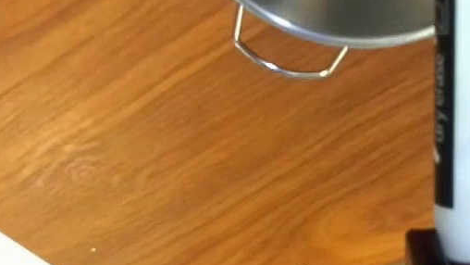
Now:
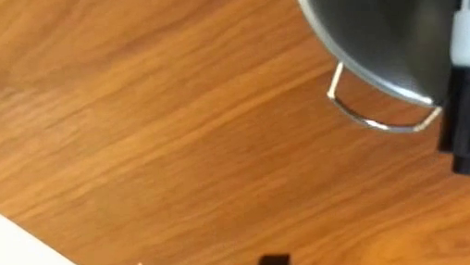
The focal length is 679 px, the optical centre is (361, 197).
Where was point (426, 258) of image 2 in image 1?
[374, 233]
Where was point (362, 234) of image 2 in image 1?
[307, 209]
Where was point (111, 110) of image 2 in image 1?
[47, 85]
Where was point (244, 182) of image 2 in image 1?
[185, 156]
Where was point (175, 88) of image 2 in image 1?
[106, 59]
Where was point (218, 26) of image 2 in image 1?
out of view
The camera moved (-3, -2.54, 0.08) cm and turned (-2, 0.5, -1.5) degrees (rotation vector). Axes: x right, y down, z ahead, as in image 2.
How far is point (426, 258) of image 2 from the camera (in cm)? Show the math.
Match in image 1: (374, 233)
Lens distortion: small
Corrected for the turn = (374, 233) rotated by (2, -0.5, 1.5) degrees = (367, 210)
Parallax in x = 367 - 426 = -59 px
Pixels from centre = 367 - 361 = 6 px
Depth = (focal length * move right - pixels from centre * move ahead) / parallax = (679 * (-3) - 6 * 0.08) / (-59) = (-2037 - 0.48) / (-59) = -2037.48 / (-59) = 34.5 cm
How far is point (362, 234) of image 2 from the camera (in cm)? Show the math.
Match in image 1: (307, 209)
Lens distortion: small
Corrected for the turn = (307, 209) rotated by (2, -0.5, 1.5) degrees = (301, 184)
Parallax in x = 301 - 362 = -61 px
Pixels from centre = 301 - 361 = -60 px
Depth = (focal length * move right - pixels from centre * move ahead) / parallax = (679 * (-3) - (-60) * 0.08) / (-61) = (-2037 - (-4.8)) / (-61) = -2032.2 / (-61) = 33.3 cm
